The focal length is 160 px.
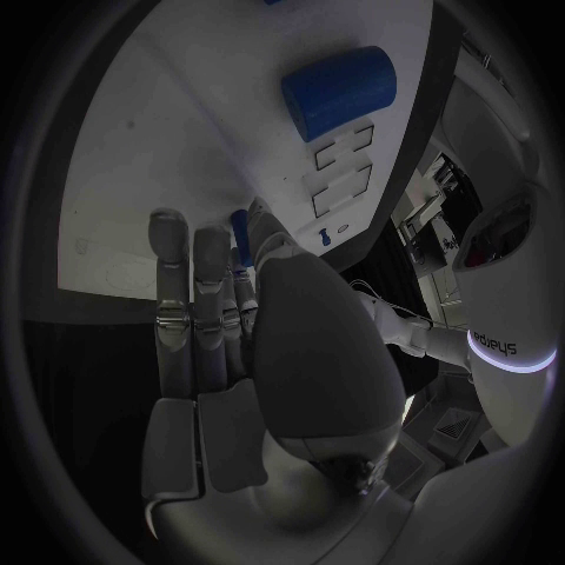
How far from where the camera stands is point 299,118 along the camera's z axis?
6.5 centimetres

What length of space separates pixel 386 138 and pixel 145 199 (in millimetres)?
221

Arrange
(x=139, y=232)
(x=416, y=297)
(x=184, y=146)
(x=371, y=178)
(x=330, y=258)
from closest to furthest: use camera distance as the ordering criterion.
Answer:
(x=184, y=146)
(x=139, y=232)
(x=371, y=178)
(x=330, y=258)
(x=416, y=297)

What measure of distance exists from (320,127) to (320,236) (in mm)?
194

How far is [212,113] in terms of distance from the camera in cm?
6.5

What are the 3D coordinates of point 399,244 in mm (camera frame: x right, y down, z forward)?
(1046, -259, 1119)

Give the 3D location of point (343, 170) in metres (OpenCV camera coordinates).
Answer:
(0.059, -0.081, 0.123)

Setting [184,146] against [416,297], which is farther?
[416,297]

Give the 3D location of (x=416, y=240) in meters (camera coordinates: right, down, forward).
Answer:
(1.266, -0.302, 1.113)

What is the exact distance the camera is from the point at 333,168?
0.121 m

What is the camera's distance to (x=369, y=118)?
0.092 metres

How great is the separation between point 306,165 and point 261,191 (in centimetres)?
4.4

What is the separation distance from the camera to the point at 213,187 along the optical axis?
10.3 cm

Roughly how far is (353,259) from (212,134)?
62.2 cm

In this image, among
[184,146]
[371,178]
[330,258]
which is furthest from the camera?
[330,258]

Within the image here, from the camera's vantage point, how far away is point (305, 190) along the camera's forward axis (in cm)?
15.2

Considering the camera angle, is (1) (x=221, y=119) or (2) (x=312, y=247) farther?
(2) (x=312, y=247)

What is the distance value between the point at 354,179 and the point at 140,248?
0.683 ft

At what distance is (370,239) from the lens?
44.4 centimetres

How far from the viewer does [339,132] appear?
0.314ft

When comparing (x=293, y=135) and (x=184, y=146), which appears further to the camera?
(x=293, y=135)

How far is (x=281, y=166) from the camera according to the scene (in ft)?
0.390

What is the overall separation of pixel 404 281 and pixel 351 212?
127.3 cm
